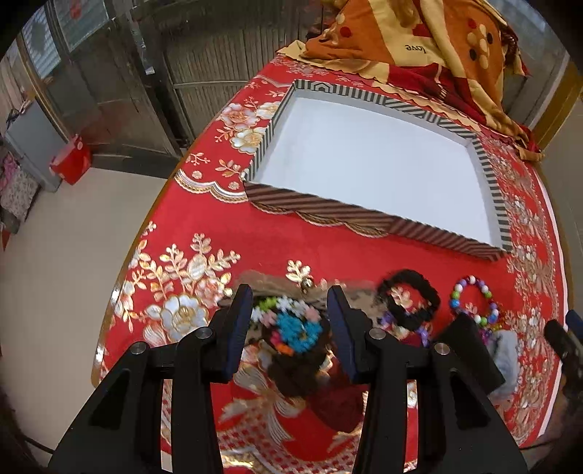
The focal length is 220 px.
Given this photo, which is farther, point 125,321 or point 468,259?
point 468,259

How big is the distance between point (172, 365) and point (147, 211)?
1428 millimetres

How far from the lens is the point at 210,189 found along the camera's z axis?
247 millimetres

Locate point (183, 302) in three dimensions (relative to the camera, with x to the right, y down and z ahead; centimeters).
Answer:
(-10.3, 6.2, 19.6)

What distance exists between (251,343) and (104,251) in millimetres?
1471

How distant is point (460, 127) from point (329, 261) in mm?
334

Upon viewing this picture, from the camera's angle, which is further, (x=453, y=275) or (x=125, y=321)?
(x=453, y=275)

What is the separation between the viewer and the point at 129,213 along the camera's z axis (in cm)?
119.7

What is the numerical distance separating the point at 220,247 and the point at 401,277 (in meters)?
0.179

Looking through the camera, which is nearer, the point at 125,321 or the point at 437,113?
the point at 125,321

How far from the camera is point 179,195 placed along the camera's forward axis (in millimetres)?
235

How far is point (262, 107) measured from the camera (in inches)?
12.36

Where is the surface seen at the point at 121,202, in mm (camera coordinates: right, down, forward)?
(-1159, -250, 1231)

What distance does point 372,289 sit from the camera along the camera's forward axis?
0.569 feet

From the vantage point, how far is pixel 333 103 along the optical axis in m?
0.316

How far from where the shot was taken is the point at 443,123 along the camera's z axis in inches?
10.79

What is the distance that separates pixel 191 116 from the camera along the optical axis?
0.989 meters

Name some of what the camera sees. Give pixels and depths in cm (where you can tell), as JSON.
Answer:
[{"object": "black scrunchie", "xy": [407, 298], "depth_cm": 19.4}, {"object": "coloured bead bracelet", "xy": [473, 298]}, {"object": "red bag", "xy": [71, 164]}]
